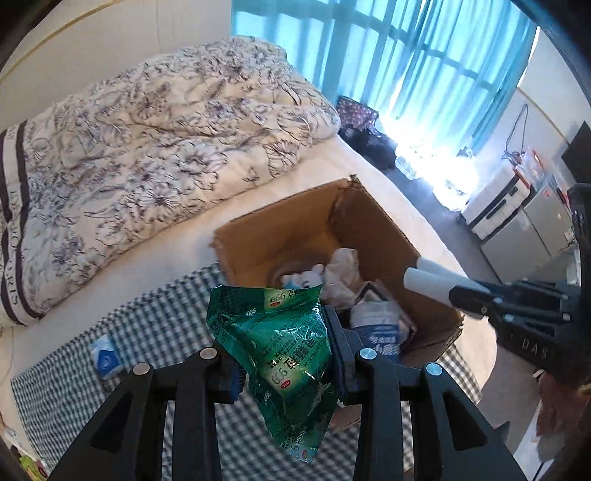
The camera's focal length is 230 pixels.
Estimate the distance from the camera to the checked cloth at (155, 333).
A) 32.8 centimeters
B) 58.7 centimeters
A)
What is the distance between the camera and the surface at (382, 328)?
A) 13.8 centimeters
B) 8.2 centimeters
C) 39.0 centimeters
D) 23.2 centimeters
D)
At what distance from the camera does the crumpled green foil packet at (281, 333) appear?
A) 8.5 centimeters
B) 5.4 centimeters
A)
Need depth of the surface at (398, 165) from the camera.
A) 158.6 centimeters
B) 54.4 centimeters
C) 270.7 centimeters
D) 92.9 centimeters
A)
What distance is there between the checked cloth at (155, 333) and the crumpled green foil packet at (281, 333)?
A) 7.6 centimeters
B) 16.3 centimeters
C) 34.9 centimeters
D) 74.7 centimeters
C)
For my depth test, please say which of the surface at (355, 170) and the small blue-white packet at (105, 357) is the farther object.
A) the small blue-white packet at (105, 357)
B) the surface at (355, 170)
B)
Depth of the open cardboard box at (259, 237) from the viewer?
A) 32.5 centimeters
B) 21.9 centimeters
A)
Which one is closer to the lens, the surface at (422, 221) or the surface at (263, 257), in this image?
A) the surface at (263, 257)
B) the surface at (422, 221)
A)
